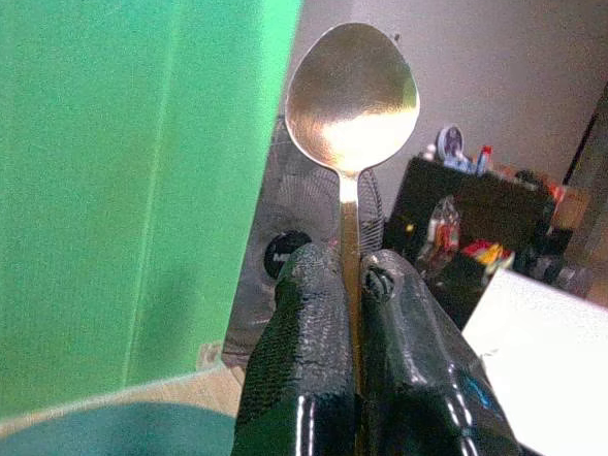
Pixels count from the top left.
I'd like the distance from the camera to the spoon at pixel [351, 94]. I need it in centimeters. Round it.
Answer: 12
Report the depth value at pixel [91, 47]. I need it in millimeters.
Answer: 244
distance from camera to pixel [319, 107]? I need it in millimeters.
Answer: 123
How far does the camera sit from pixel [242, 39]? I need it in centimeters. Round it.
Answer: 29
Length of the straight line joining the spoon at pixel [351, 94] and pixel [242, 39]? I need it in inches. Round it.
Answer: 8
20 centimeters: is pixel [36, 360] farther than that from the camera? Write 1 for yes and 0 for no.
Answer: 1
